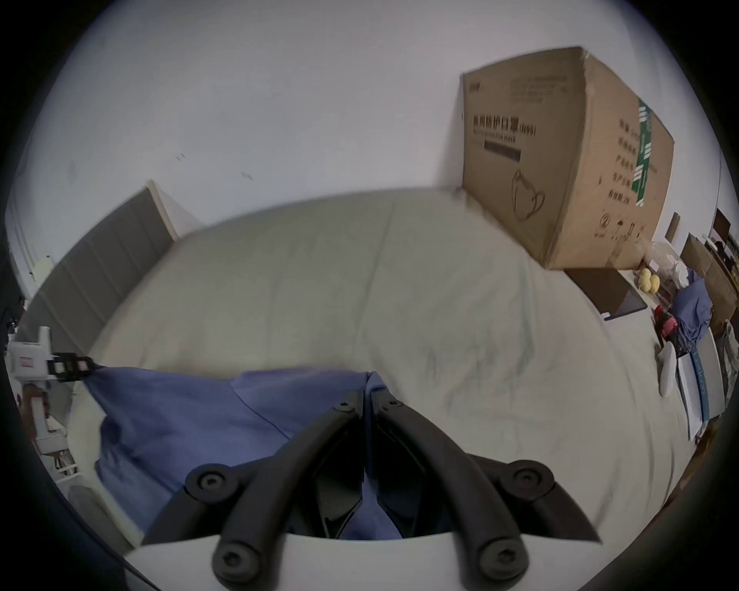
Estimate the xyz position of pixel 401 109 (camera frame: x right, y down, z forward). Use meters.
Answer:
(0.119, -0.690, 0.622)

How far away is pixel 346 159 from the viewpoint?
75.8 cm

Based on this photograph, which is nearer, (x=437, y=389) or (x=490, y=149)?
(x=437, y=389)

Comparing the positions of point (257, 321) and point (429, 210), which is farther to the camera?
point (429, 210)

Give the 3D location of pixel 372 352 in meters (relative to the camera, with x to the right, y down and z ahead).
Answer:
(0.004, 0.079, 0.299)

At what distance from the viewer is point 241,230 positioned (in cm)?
71.0

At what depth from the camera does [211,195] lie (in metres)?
0.798

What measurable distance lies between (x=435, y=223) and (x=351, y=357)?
1.426 feet

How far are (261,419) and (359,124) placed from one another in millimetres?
912

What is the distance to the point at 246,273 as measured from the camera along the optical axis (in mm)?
481

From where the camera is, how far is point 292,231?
0.614 meters

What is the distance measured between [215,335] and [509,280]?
1.895 ft

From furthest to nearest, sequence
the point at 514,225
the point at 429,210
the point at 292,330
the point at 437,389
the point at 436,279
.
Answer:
the point at 429,210 > the point at 514,225 > the point at 436,279 > the point at 292,330 > the point at 437,389

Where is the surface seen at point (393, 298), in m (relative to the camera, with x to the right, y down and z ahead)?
(0.041, 0.005, 0.370)

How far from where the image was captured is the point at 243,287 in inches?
17.41

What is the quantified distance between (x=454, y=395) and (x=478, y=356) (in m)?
0.068

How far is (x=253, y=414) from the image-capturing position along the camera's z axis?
0.223 m

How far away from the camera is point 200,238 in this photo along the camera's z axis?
2.476ft

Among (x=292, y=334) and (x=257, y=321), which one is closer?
(x=292, y=334)

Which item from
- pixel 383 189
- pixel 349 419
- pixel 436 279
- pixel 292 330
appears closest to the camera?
pixel 349 419

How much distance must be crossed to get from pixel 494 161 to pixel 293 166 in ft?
2.429

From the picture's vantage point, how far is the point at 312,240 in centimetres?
55.2

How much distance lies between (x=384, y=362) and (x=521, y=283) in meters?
0.309
